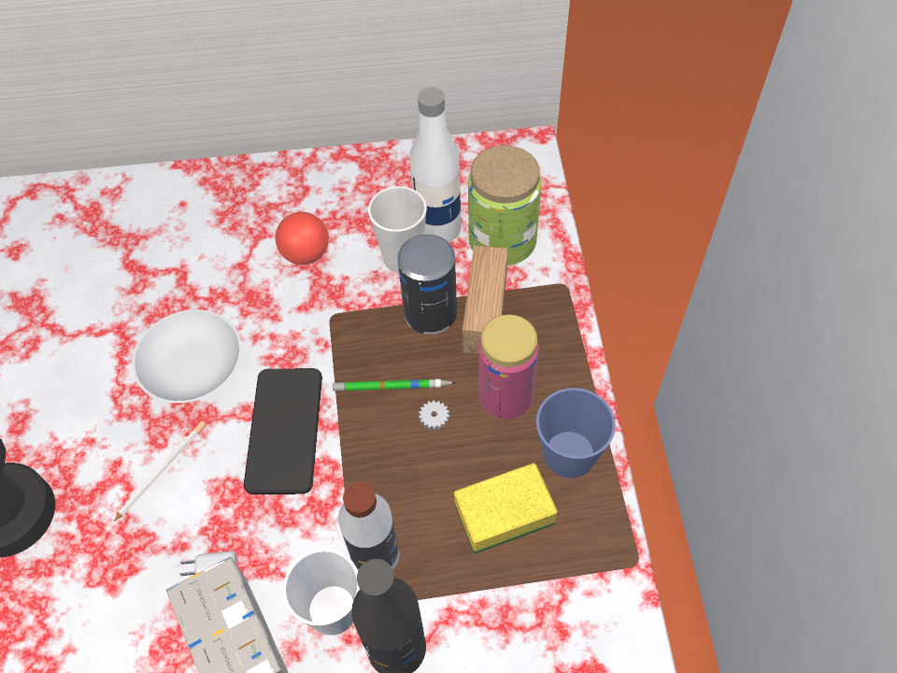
Operator: Between the pencil at (160, 470) and the bottle at (367, 526), which is nearer the lens?
Robot: The bottle.
Operator: what depth is the jar at (505, 201) at
Robot: 108.2 cm.
Operator: Along whichever side is longest, how long is the jar at (505, 201)?
Robot: 12.4 cm.
Operator: How wide does the hand have to open to take the jar at (505, 201)?
Robot: 8.5 cm.
Operator: Quick check: width of the ball at (302, 238)?
Robot: 6.6 cm.
Operator: Estimate the distance between the camera and the ball at (302, 238).
Robot: 114.7 cm.
